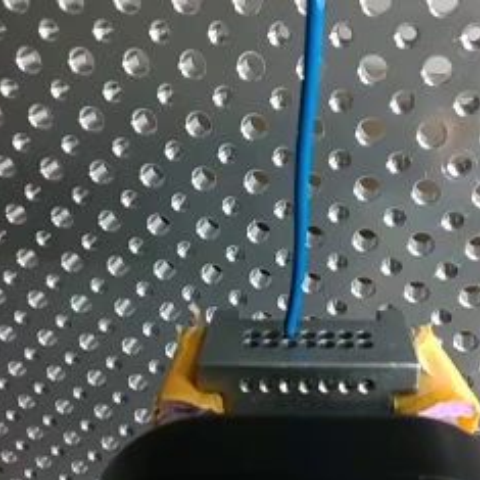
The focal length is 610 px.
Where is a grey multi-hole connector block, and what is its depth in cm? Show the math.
Location: (336, 370)
Edge pixels: (199, 362), (417, 362)
Span in the image = 417 - 199 = 218 px
Actual span ≈ 4.0 cm
Depth = focal length · actual span / span in the image = 610 · 4.0 / 218 = 11.2 cm
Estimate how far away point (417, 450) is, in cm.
7.8
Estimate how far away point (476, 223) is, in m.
0.213
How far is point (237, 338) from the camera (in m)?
0.121
